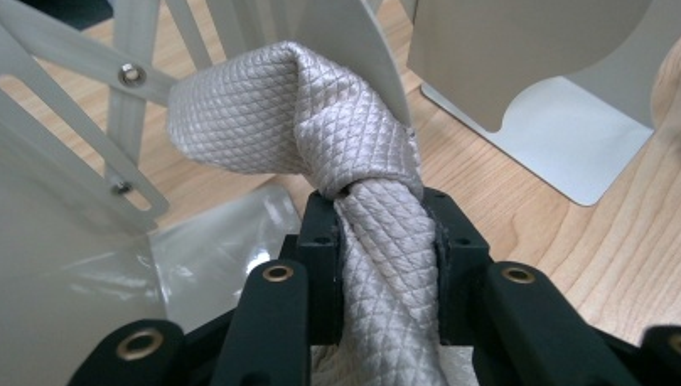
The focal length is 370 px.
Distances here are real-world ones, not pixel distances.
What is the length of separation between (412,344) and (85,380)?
5.2 cm

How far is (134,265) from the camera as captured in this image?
20.7 centimetres

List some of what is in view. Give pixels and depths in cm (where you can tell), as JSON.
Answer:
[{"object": "pale quilted cloth", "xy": [321, 120], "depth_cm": 9.8}, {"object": "white rack", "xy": [354, 44]}]

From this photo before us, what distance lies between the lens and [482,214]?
0.22 meters

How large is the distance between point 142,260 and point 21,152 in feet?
0.29

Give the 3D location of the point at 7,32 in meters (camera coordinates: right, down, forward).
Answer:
(-0.100, -0.048, 0.110)

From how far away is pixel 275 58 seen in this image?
0.10m

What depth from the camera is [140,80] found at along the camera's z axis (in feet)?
0.48

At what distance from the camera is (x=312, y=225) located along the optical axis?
0.278 feet

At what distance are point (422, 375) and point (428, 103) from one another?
8.74 inches

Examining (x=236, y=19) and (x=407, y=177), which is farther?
(x=236, y=19)

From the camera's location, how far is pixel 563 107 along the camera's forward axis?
254 mm

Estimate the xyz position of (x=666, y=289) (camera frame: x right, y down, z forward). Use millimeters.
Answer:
(176, 52, 195)

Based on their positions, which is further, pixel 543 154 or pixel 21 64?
pixel 543 154

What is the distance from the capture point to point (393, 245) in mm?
82

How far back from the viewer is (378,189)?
0.294 ft

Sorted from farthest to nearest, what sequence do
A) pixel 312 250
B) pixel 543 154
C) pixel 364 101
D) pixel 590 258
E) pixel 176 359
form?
pixel 543 154
pixel 590 258
pixel 364 101
pixel 312 250
pixel 176 359

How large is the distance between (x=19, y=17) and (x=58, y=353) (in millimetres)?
161
